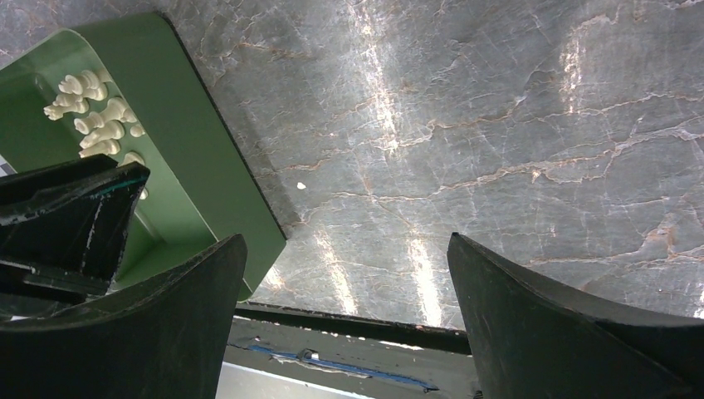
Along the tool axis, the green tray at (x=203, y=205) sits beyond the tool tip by 68 millimeters.
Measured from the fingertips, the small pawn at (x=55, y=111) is 282 millimeters away.
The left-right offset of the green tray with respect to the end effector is 96 millimeters to the left.
